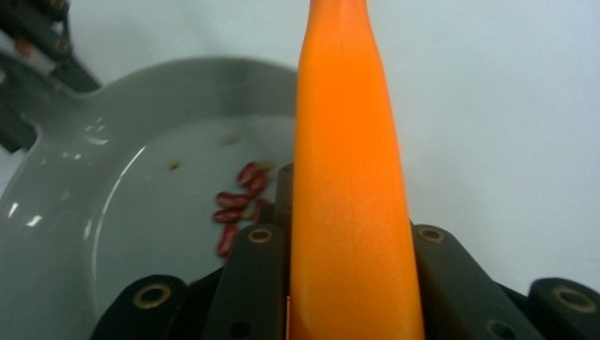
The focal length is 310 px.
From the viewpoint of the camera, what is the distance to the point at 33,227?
0.542 feet

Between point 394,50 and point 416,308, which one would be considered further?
point 394,50

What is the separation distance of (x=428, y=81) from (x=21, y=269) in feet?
0.844

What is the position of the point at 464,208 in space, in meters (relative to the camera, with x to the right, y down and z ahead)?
(0.087, 0.021, 0.162)

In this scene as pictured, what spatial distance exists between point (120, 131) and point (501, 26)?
0.923ft

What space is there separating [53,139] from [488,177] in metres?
0.261

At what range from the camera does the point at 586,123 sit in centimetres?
18.5

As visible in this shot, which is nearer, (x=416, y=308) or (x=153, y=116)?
(x=416, y=308)

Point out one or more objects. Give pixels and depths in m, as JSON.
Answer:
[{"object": "pan", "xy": [106, 213], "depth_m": 0.168}, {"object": "beans", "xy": [237, 206], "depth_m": 0.168}, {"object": "handle", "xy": [350, 176], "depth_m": 0.072}]

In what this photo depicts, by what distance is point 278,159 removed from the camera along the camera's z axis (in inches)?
7.15

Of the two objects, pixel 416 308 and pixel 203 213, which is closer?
pixel 416 308

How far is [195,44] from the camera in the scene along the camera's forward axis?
0.767 feet

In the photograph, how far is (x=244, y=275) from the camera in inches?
2.49

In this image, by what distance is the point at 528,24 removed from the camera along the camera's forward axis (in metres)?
0.230

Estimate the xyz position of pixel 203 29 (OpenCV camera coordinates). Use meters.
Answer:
(-0.076, -0.111, 0.243)

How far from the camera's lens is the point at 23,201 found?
6.81 inches

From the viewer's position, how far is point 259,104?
0.203m

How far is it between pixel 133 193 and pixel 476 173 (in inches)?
7.61
